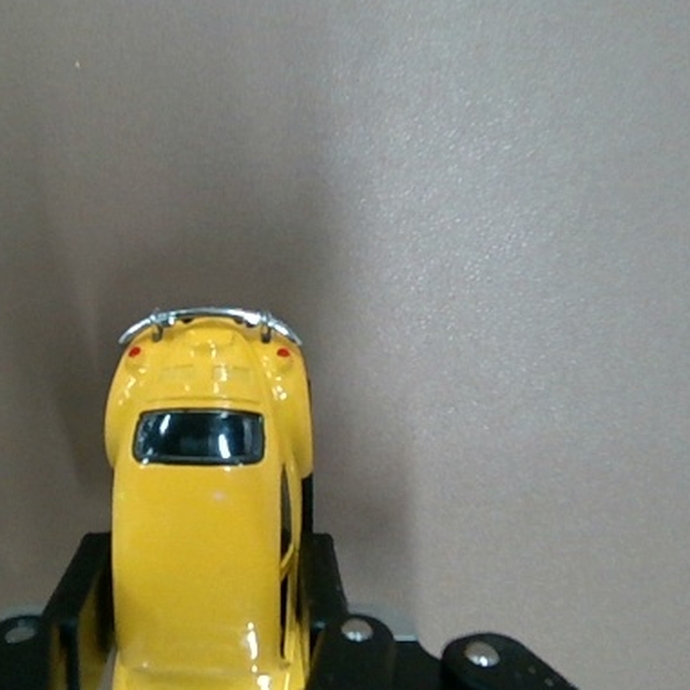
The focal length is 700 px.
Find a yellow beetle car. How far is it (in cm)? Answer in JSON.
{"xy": [205, 421], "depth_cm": 13.7}
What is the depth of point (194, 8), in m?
0.155
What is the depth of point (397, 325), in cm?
16.2
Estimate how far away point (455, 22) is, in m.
0.153
